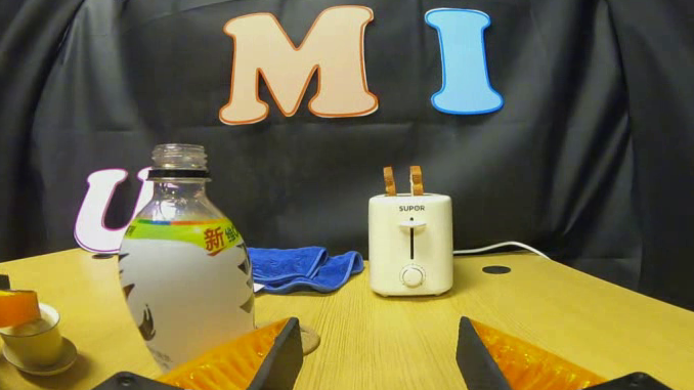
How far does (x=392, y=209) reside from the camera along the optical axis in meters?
0.496

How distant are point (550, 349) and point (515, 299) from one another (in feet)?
0.568

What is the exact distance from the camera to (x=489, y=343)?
11.9 cm

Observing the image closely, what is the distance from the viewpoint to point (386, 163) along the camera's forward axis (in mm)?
762

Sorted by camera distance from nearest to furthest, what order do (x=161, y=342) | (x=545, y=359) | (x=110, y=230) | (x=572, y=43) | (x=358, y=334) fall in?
(x=545, y=359) → (x=161, y=342) → (x=358, y=334) → (x=572, y=43) → (x=110, y=230)

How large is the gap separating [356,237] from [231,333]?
65.3cm

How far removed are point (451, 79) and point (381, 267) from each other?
530 millimetres

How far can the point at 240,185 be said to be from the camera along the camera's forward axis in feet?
2.657

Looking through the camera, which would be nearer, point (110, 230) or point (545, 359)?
point (545, 359)

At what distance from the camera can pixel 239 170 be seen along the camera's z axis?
804mm

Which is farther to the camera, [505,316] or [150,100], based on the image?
[150,100]

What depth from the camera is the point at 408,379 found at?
0.857ft

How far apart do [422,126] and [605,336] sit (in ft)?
2.051

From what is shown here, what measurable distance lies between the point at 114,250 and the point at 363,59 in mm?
828

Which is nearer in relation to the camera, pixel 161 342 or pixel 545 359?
pixel 545 359

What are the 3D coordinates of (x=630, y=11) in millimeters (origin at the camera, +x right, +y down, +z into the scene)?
(778, -588, 514)

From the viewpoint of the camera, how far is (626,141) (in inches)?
25.69

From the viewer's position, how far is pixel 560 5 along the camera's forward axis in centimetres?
63.0

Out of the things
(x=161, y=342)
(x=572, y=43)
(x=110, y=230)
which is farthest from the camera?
(x=110, y=230)

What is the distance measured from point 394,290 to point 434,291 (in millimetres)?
64

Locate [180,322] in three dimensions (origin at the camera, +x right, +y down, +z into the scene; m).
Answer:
(-0.074, 0.063, 0.120)

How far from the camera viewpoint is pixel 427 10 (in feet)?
2.293

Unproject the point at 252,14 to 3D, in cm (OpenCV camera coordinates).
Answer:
(-26.7, -53.2, 72.3)
